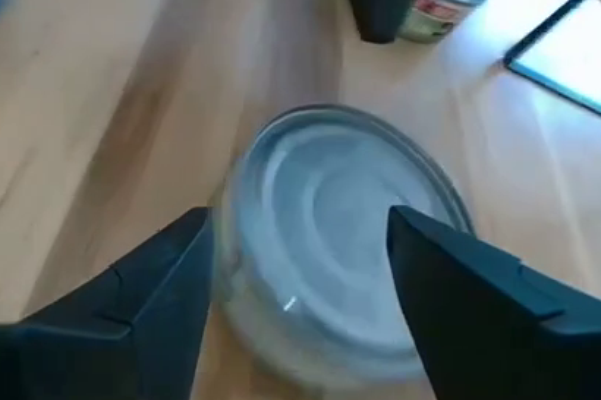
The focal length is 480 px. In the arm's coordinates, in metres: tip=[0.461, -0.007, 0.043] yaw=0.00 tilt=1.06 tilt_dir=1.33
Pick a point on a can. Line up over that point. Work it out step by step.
Can: pixel (334, 224)
Going straight down, the gripper lands at: (272, 258)
Offset right in the image ≈ 0.020 m
Offset up in the image ≈ 0.014 m
Image right, in the arm's axes = (cos(yaw), sin(yaw)) = (cos(0.00), sin(0.00)) = (1.000, 0.000)
Image up, in the arm's axes = (-sin(yaw), cos(yaw)) = (0.000, 1.000)
Move = offset right × image right + offset up × image up = 0.020 × (1.000, 0.000) + 0.014 × (0.000, 1.000) = (0.020, 0.014) m
Goal = tip + move = (0.461, -0.007) + (0.020, 0.014) = (0.481, 0.007) m
Length of the move = √(0.020² + 0.014²) = 0.024 m
Lined up before moving (within 0.02 m)? 0.024 ≥ 0.02, so no
